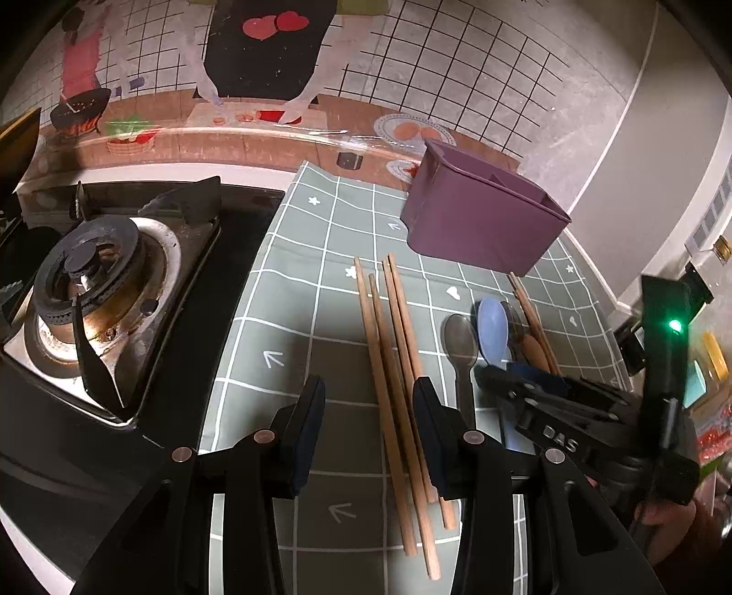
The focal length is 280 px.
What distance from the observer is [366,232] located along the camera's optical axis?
299 mm

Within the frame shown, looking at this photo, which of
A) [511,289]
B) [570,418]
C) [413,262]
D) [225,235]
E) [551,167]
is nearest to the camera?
[570,418]

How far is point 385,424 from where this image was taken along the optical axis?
0.164 metres

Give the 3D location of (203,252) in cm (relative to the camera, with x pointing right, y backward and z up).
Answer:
(-13.8, -20.5, 4.8)

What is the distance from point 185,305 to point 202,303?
0.014 metres

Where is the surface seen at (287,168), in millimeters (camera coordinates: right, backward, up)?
(-111, -345, 195)

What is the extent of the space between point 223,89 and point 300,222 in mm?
245

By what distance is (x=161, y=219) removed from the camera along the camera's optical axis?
0.216 m

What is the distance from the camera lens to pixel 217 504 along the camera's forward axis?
0.113 meters

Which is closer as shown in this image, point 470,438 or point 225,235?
point 470,438

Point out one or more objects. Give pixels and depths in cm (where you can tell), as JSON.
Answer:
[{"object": "gas stove", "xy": [101, 284]}, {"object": "green checked mat", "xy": [293, 284], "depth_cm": 21.7}]

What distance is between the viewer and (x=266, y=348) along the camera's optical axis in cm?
17.7

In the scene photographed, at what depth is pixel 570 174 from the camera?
1.126 feet

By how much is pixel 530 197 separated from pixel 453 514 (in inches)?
14.53

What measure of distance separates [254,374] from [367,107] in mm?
338

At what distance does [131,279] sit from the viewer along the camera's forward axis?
15.2 cm

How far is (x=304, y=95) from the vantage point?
28.0 centimetres

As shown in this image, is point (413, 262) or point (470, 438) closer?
point (470, 438)
